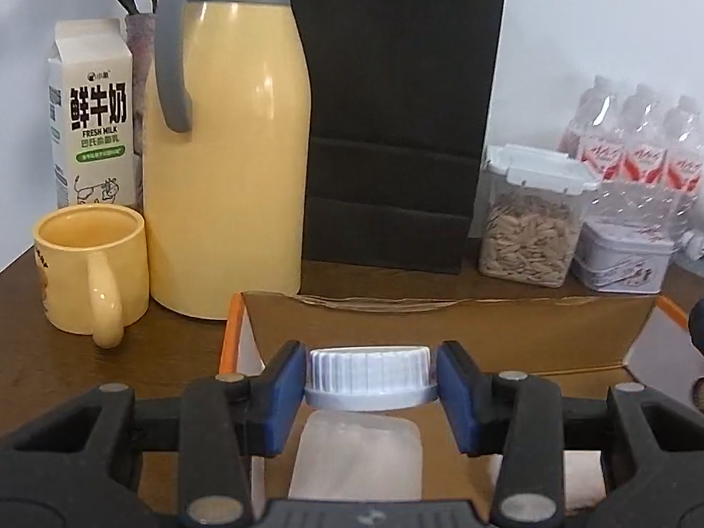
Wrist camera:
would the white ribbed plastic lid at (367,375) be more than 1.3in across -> Nope
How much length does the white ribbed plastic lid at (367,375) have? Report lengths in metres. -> That's around 0.032m.
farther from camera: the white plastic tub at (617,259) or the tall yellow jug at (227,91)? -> The white plastic tub sits farther back.
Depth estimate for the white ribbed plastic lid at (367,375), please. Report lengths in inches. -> Estimated at 4.9in.
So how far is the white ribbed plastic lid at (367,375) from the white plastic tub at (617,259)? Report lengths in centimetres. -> My estimate is 49.7cm.
